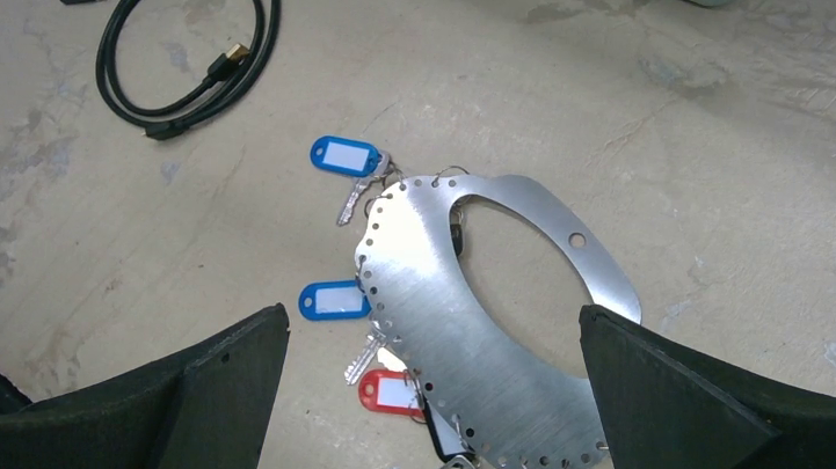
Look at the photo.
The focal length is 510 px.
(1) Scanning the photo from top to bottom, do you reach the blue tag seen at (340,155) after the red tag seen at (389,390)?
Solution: no
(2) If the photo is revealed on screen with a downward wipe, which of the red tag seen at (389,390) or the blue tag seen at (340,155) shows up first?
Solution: the blue tag
